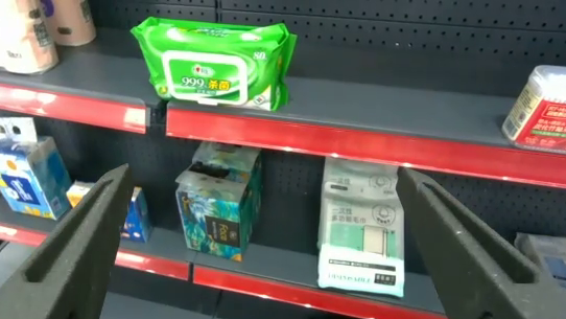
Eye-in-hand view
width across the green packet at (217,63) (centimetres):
10.3
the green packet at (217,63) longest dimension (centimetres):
18.7
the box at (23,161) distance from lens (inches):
27.7
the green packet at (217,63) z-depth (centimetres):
42.7
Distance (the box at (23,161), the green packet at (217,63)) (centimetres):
51.7
